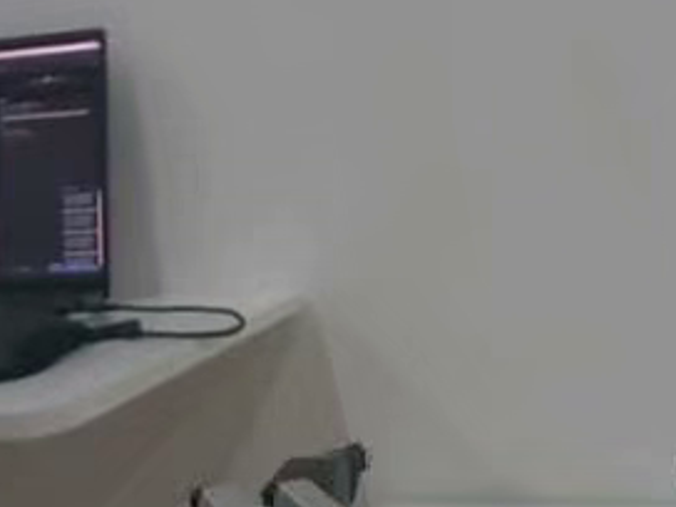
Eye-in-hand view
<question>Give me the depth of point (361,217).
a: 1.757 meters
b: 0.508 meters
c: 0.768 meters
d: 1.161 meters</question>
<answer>c</answer>
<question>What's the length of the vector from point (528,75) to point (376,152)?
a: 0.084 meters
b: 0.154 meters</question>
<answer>b</answer>
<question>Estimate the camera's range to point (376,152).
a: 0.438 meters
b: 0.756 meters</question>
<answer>b</answer>
